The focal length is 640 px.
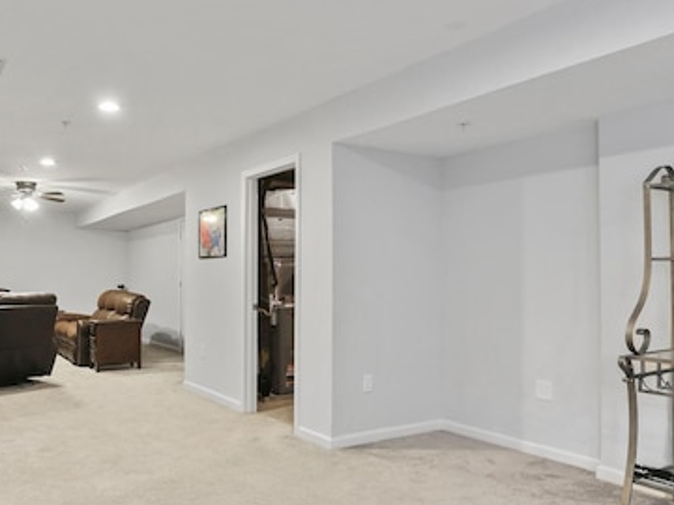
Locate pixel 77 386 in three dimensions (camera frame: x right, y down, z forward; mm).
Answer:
(-2619, 1348, 6202)

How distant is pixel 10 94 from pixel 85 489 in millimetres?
2575

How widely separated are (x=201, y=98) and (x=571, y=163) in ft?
7.70

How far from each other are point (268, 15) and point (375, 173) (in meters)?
1.67

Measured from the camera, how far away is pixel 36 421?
182 inches

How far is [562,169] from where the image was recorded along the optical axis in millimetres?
4059

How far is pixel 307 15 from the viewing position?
3.01 m

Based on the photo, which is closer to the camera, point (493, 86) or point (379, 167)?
point (493, 86)

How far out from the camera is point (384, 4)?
292 centimetres

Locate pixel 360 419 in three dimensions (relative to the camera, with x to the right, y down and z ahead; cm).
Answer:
(15, 113, 429)

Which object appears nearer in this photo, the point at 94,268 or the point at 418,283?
the point at 418,283

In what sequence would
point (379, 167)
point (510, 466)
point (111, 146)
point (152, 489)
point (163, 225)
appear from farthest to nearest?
point (163, 225)
point (111, 146)
point (379, 167)
point (510, 466)
point (152, 489)

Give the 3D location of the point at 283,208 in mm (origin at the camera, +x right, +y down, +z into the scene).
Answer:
(-508, -402, 5987)

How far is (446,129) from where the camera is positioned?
3.99 meters

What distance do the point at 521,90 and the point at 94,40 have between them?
2122 millimetres

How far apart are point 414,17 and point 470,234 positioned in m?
1.92

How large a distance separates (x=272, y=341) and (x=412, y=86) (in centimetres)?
293

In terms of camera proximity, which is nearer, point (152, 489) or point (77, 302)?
point (152, 489)

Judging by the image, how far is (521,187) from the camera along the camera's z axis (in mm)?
4304

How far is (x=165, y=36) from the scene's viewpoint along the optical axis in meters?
3.22

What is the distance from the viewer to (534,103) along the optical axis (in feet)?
11.3

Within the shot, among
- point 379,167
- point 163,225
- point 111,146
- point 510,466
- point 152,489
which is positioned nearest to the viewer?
point 152,489

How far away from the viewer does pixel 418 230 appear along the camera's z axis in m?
4.70
